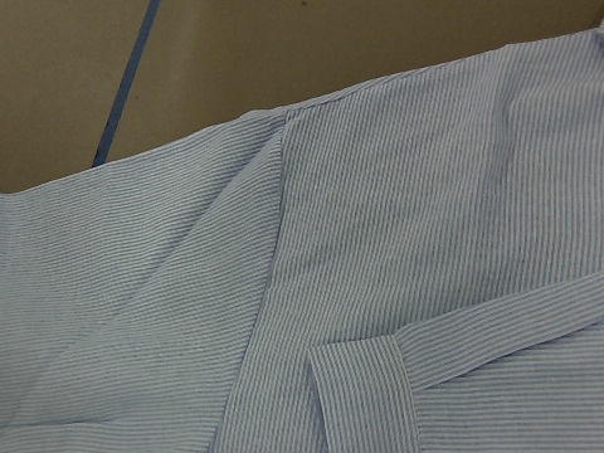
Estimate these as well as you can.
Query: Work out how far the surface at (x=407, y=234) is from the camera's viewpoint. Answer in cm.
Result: 30.9 centimetres
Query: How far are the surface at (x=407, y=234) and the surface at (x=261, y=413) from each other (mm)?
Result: 121 millimetres
